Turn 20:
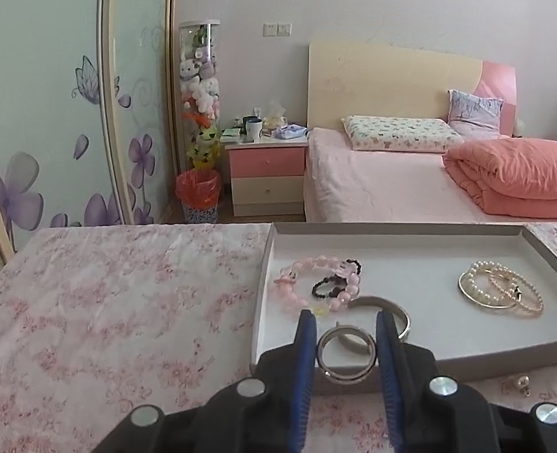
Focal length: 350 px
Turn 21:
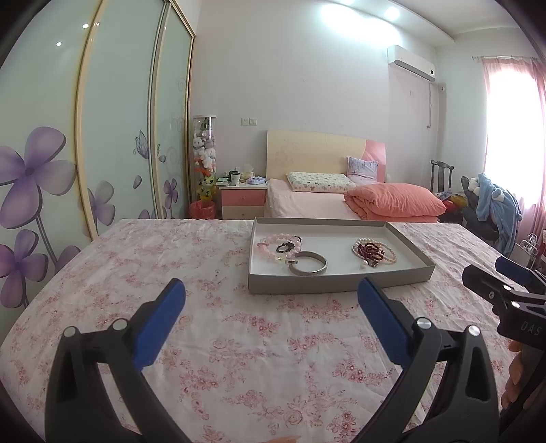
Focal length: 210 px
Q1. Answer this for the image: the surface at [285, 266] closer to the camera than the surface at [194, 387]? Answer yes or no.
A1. no

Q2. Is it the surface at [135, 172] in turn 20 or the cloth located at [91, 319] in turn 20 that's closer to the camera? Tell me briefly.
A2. That's the cloth located at [91, 319] in turn 20.

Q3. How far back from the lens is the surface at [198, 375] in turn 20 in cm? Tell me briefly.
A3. 25.6 centimeters from the camera.

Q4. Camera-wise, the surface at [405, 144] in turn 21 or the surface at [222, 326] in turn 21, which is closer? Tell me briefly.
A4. The surface at [222, 326] in turn 21 is nearer.

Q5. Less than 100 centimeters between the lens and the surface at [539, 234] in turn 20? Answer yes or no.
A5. yes

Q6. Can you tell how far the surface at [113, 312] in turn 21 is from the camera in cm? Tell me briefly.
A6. Maybe 20.9 centimeters.

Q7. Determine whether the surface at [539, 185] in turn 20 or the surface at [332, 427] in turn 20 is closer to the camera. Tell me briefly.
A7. It looks like the surface at [332, 427] in turn 20 is nearer.

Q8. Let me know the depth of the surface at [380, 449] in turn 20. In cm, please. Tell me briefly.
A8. Depth: 18.9 centimeters.

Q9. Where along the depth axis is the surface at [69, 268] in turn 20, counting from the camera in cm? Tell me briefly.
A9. Estimated at 39.4 centimeters.

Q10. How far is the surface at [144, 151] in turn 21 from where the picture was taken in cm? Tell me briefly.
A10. It's 121.9 centimeters away.

